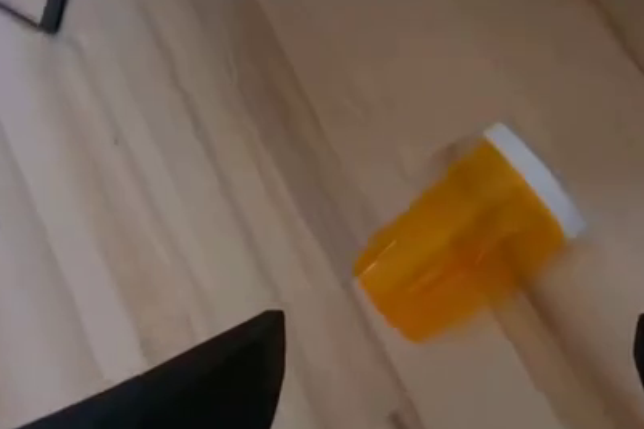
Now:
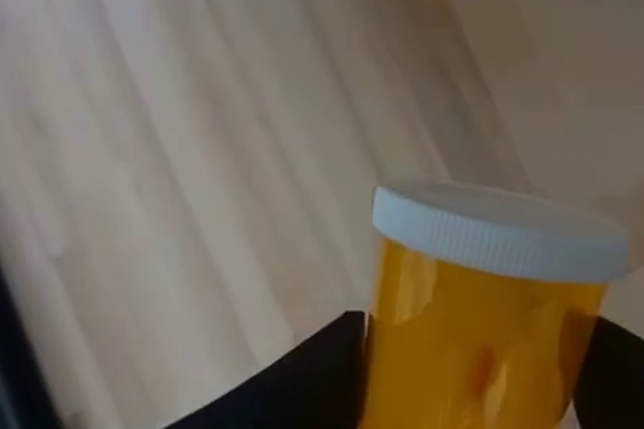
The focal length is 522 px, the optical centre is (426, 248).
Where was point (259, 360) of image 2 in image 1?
[101, 368]
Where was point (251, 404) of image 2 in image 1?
on the gripper
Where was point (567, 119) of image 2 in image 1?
[370, 116]
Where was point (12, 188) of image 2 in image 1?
out of view
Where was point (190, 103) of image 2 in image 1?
[52, 134]
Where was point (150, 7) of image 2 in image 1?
[22, 56]
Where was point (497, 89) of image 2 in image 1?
[314, 98]
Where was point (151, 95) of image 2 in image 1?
[16, 130]
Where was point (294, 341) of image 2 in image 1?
[137, 342]
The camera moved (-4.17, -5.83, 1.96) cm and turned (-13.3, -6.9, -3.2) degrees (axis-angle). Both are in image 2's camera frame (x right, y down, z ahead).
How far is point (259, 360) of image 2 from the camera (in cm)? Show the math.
Match in image 1: (101, 368)
Lens distortion: small
Without the rotation = (101, 368) rotated by (13.3, 6.9, 3.2) degrees = (186, 226)
Parallax in y = 226 - 360 = -134 px
Pixels from centre = 226 - 248 = -22 px
Depth = (focal length · move down - pixels from centre · move ahead) / parallax = (522 · (-5.83) - (-22) · 1.96) / (-134) = (-3043.26 - (-43.12)) / (-134) = -3000.14 / (-134) = 22.4 cm
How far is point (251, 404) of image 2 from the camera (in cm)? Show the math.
Match in image 1: it moves with the camera, so can't triangulate
Depth ≈ 6.6 cm
